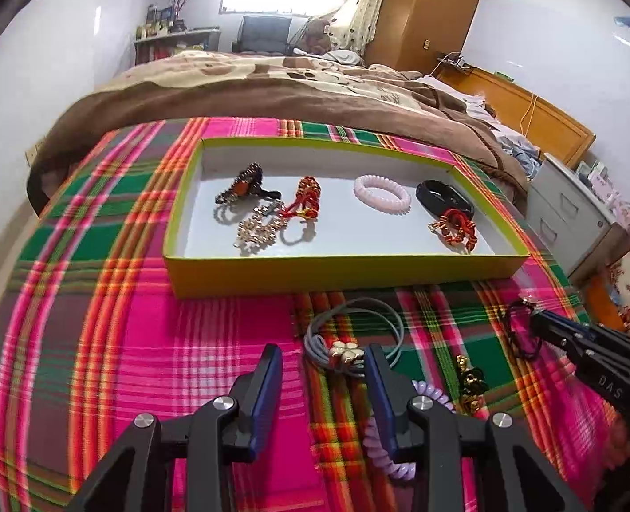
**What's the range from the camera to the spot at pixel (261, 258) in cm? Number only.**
12.7

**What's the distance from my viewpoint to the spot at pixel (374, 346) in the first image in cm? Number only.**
10.9

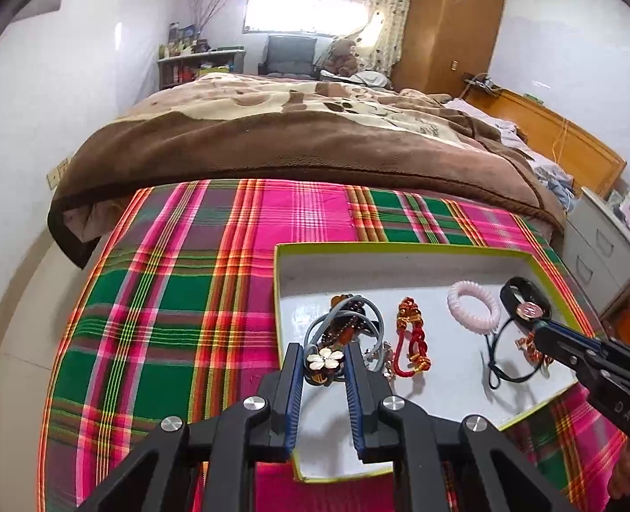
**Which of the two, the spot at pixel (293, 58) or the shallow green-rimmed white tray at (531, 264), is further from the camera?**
spot at pixel (293, 58)

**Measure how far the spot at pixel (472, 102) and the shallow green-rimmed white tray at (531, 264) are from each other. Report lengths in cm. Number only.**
219.7

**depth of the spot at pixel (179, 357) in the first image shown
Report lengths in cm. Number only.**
11.7

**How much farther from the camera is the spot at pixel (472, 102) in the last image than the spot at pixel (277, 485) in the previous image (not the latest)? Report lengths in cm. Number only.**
160.8

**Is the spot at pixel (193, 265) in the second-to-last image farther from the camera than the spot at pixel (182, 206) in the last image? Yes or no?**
No.

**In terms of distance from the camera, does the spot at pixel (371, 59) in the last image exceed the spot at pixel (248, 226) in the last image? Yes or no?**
Yes.

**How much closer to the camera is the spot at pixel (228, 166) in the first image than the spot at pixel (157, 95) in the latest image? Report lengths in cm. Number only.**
51.0

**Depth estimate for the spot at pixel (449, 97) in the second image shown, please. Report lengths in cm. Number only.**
170.1

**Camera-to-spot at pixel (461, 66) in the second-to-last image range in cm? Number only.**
147.9

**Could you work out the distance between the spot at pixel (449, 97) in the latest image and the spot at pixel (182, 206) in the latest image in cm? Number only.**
222.8

